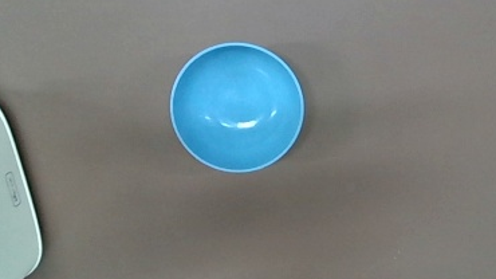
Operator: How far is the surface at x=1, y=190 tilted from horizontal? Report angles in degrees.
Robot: 89
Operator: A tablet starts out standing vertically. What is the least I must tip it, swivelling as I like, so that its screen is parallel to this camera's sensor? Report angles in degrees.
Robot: 74
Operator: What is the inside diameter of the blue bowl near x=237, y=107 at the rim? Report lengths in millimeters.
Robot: 126
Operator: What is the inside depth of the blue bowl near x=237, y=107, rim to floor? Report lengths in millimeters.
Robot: 37
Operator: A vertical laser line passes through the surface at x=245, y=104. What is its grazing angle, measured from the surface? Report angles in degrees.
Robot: 88
